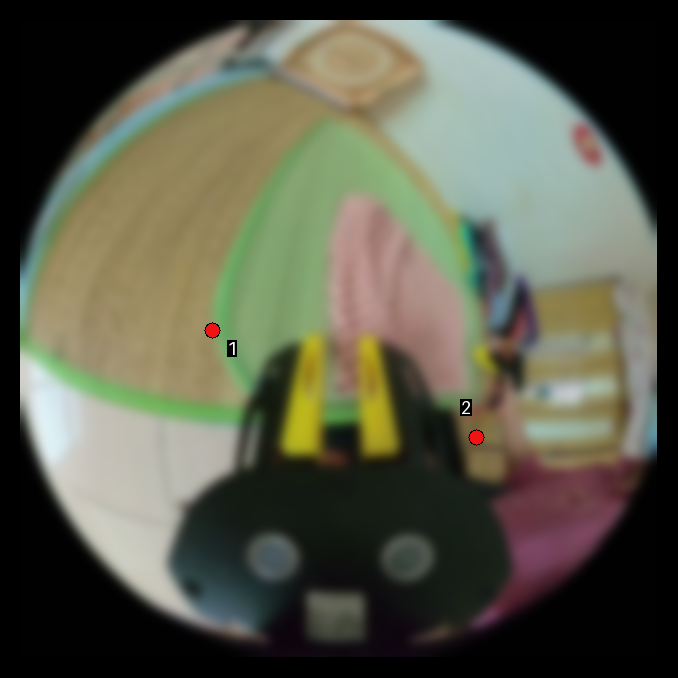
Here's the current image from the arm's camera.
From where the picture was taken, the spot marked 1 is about 6 inches away.
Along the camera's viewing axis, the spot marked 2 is 56 inches out.
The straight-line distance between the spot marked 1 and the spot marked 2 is 86 inches.
